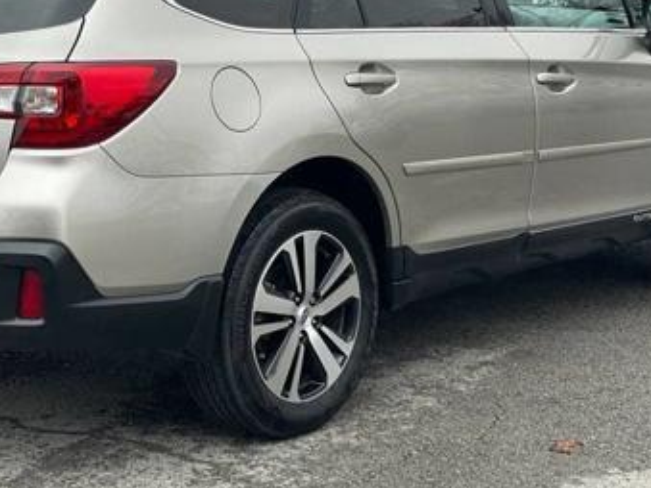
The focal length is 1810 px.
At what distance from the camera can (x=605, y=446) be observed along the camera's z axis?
5.49 meters

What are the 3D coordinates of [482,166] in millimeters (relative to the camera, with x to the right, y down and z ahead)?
(520, -257, 6008)

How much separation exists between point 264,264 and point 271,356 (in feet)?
1.06

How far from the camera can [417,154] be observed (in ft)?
18.8

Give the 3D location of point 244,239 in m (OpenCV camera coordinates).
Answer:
(-0.23, -0.01, 5.21)

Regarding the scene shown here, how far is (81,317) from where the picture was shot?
15.9ft

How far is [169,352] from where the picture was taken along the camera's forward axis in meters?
5.08

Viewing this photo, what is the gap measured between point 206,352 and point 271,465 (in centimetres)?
40

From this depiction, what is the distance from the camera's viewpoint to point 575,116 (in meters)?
6.41

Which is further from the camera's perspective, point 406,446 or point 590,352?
point 590,352

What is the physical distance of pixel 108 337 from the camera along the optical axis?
16.1 ft

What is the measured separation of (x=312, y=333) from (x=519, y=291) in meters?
2.12

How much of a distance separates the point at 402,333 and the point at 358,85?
1479 mm

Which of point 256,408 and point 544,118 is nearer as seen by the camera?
point 256,408

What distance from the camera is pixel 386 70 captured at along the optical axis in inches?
222

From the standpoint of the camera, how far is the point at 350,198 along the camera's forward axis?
18.7 ft

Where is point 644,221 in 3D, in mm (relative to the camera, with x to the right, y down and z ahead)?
(1194, -84, 6851)

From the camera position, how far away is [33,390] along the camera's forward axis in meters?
5.91

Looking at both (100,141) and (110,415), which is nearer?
(100,141)

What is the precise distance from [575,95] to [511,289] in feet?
4.14

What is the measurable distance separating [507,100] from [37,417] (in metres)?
1.88
